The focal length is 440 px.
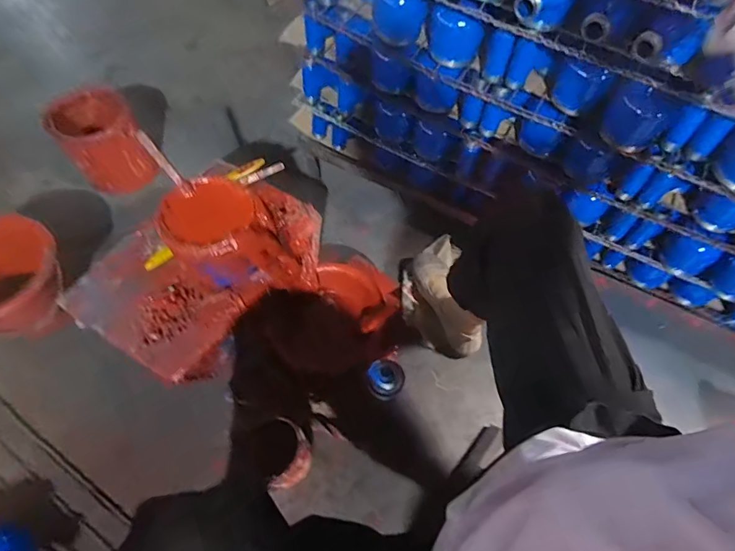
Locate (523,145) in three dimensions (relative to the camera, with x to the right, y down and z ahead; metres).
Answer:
(0.279, -0.232, 0.768)

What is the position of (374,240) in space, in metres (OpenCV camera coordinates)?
(0.020, -0.086, 1.097)

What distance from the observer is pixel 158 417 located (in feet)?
2.820

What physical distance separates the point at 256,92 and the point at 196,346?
35.50 inches

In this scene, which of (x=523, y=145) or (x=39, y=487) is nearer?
(x=523, y=145)

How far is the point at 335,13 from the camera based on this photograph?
0.782 meters

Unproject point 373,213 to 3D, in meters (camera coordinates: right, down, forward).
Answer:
(0.018, -0.150, 1.073)

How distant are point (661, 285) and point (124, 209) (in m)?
1.275

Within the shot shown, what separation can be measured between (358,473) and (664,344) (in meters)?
0.660

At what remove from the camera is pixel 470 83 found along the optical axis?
0.713 metres

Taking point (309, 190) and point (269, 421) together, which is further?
point (309, 190)

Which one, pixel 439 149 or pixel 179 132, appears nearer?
pixel 439 149

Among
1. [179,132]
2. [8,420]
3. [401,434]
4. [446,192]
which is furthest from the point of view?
[179,132]

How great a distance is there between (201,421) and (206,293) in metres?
0.282

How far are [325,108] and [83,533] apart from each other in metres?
0.884

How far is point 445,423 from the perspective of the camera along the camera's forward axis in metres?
0.842

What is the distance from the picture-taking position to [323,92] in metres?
0.948

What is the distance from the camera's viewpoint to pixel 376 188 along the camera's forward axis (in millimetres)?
1044

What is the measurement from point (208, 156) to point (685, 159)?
1156mm

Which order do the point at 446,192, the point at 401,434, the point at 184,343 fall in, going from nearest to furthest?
the point at 184,343, the point at 401,434, the point at 446,192

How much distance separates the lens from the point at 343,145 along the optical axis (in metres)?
1.031

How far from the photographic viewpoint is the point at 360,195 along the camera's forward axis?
3.520ft

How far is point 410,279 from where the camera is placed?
38.46 inches
